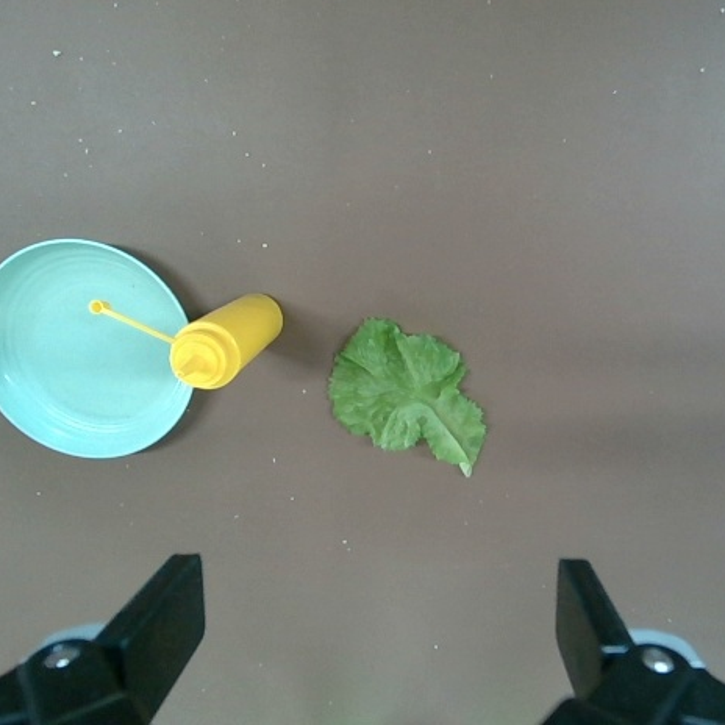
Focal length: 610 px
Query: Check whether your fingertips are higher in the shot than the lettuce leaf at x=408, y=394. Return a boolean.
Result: False.
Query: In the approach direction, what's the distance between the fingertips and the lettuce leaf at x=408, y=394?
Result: About 38.6 centimeters.
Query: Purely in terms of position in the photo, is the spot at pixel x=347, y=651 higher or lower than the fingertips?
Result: Lower.
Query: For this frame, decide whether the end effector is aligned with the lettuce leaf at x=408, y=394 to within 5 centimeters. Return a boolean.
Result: True
